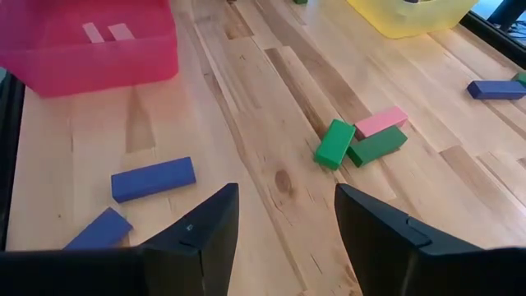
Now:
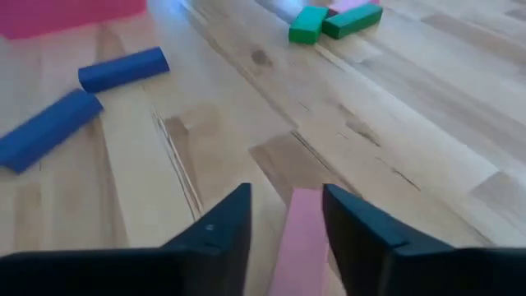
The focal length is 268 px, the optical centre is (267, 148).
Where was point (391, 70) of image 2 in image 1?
hidden
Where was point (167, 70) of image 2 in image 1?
[193, 182]
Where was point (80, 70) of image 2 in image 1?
[112, 176]
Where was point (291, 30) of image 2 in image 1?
[317, 153]
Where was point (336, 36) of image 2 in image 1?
[358, 165]
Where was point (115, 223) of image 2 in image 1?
out of view
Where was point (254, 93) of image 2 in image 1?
[272, 233]
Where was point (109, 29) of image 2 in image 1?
[140, 99]
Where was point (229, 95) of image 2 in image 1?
[249, 231]
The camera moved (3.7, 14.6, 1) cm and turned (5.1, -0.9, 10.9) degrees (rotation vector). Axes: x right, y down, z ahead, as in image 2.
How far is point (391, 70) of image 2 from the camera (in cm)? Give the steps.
Same point in image 1: hidden, so can't triangulate
Depth by eye ≈ 24.8 cm
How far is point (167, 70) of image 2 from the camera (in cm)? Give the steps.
Same point in image 1: (193, 182)
Lens distortion: small
With the camera's turn undone = (193, 182) rotated by (-5.1, 0.9, -10.9) degrees = (206, 220)
Disparity in y = 220 − 70 = 150 px
Pixels from centre = 220 − 148 = 72 px
Depth = (focal length × move down − pixels from centre × move ahead) ÷ disparity = (268 × 14.6 − 72 × 1) ÷ 150 = (3912.8 − 72) ÷ 150 = 3840.8 ÷ 150 = 25.6 cm
